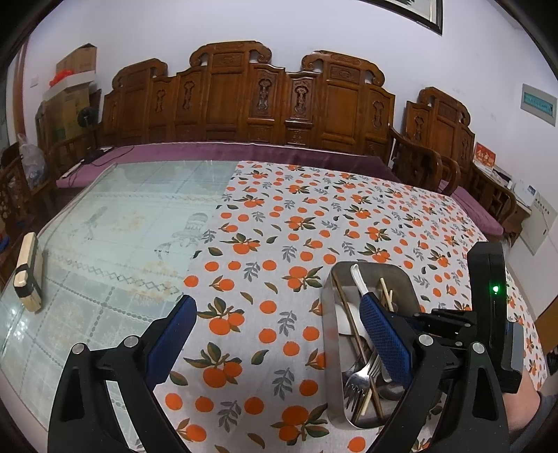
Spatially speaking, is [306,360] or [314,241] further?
[314,241]

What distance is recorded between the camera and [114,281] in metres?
0.271

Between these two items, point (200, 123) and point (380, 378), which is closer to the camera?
point (380, 378)

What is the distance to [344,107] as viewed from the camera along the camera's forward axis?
1.075 meters

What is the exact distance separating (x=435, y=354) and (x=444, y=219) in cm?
65.3

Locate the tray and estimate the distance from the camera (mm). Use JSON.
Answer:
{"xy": [329, 314], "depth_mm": 237}

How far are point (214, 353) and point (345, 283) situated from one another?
8.08 inches

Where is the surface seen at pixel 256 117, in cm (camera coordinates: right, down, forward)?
(-12.9, -70.7, 112.7)

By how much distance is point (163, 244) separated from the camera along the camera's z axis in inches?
13.72

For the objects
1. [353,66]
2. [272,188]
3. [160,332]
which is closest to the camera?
[160,332]

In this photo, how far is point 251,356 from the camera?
0.220m

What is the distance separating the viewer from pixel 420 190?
649mm

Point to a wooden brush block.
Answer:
[28,272]

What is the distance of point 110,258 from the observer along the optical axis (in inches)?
11.97

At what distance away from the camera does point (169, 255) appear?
1.080ft

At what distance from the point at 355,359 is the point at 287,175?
494 mm

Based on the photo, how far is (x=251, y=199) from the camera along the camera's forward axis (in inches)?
18.66

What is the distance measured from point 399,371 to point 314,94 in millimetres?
1347

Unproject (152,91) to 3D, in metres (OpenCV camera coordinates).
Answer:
(-0.863, -0.996, 1.020)
